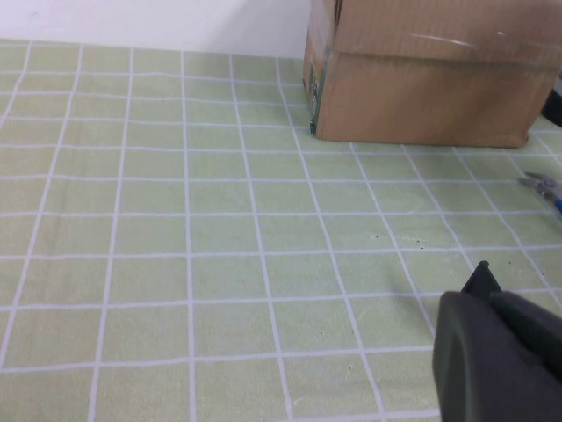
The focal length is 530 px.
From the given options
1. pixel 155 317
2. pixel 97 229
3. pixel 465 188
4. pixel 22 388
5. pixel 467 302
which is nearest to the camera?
pixel 467 302

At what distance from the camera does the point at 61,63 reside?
0.530m

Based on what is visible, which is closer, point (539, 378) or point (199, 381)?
point (539, 378)

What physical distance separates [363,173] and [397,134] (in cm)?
5.8

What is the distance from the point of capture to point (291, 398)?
28.9cm

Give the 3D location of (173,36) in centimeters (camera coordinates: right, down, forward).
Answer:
(-10.9, -19.5, 56.1)

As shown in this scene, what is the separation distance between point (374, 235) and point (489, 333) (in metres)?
0.305

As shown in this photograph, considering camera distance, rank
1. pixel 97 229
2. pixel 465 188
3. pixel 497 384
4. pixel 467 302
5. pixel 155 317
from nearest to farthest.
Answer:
pixel 497 384 < pixel 467 302 < pixel 155 317 < pixel 97 229 < pixel 465 188

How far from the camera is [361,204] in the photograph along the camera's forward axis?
417mm

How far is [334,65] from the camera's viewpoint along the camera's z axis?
0.427 meters

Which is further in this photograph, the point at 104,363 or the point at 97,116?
the point at 97,116

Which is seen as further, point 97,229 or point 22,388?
point 97,229

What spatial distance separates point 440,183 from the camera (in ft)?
1.471

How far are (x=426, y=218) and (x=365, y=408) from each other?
0.573 ft

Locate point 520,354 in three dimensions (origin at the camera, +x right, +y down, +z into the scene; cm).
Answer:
(3.7, 2.0, 8.3)

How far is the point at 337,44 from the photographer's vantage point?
0.413 metres

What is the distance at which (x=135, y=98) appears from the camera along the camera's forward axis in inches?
19.69

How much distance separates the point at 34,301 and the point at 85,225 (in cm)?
6.9

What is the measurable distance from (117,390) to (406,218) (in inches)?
9.50

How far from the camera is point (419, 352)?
32.0 cm

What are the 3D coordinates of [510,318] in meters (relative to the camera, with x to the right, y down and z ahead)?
(0.041, 0.017, 0.096)

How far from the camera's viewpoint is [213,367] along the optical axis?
11.73 inches

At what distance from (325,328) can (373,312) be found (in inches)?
1.37
